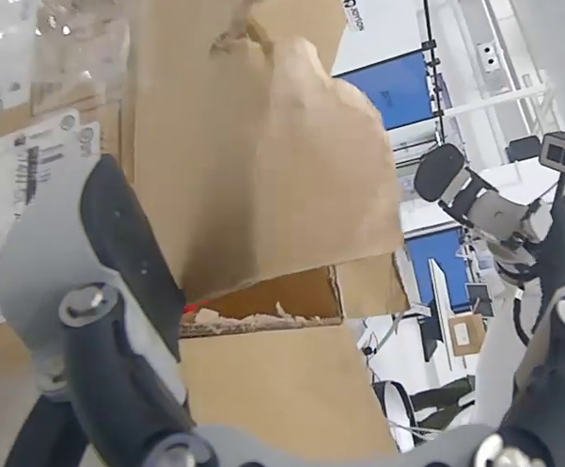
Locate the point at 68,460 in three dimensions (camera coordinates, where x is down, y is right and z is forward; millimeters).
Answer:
(39, -37, 88)

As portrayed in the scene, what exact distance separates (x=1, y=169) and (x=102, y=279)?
158mm

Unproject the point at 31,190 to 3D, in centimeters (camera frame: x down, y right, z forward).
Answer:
(-1.9, -10.6, 20.2)

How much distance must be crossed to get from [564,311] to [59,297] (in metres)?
0.09

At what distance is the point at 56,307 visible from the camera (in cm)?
8.8

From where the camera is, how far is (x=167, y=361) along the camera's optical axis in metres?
0.09

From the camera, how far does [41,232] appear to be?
0.09 meters

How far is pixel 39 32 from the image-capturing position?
0.731 ft

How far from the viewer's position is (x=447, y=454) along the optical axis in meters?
0.07

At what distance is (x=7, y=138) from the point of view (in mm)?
214

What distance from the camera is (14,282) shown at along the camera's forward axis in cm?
9.0

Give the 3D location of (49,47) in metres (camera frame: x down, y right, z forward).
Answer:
(-0.089, -0.112, 0.217)

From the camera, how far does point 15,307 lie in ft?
0.29

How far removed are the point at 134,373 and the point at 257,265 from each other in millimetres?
56

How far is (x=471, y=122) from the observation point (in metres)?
6.20
